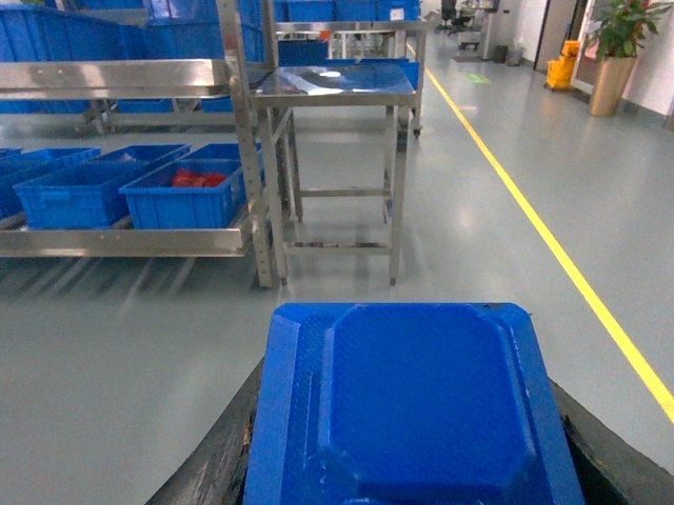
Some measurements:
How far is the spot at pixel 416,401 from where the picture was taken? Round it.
7 centimeters, roughly.
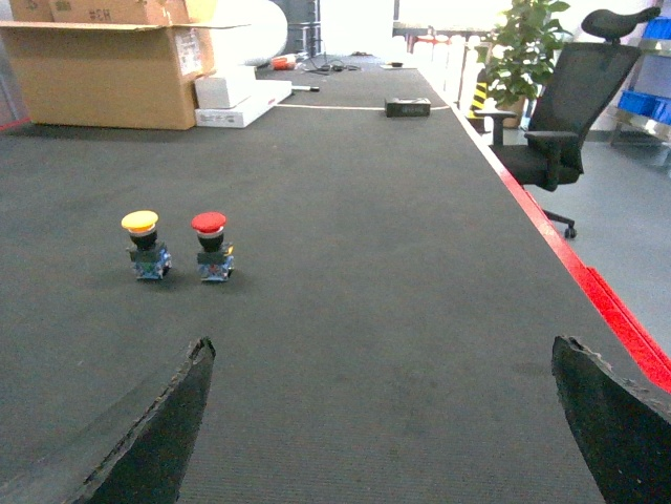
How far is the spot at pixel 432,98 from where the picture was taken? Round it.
156 centimeters, roughly.
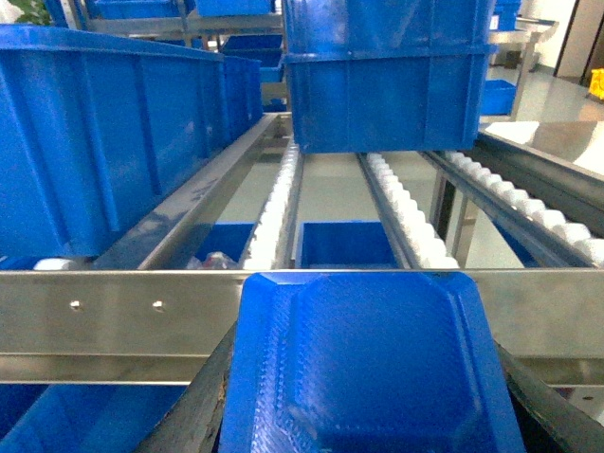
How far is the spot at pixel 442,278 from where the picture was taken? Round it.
7 centimeters, roughly.
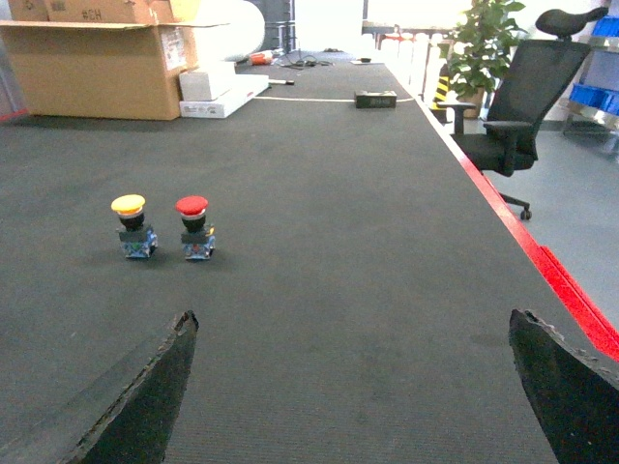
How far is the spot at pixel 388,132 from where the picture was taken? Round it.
105 centimeters, roughly.
